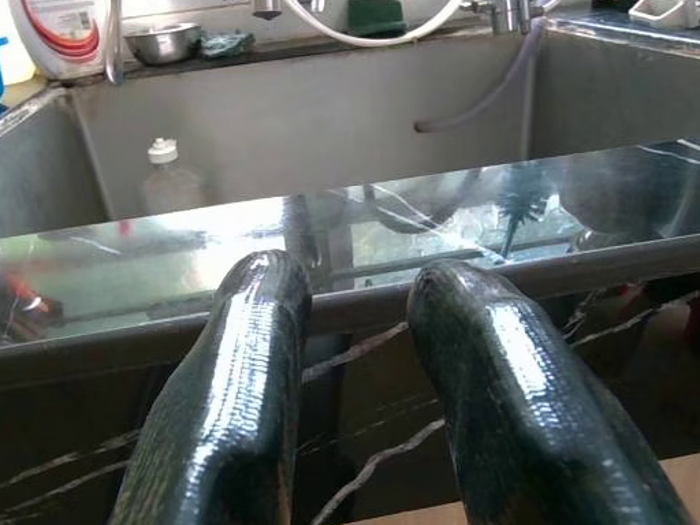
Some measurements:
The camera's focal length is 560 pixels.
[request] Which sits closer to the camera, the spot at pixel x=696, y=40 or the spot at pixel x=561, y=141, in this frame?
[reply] The spot at pixel x=696, y=40
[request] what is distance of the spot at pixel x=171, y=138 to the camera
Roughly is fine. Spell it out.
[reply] Sixty centimetres
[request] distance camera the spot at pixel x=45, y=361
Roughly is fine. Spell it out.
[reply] Fifteen centimetres
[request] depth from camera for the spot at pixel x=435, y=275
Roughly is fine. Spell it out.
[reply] Nine centimetres
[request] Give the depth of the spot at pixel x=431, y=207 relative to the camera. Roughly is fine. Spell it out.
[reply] Twenty centimetres
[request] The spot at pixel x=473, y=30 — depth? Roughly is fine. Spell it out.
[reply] Sixty centimetres
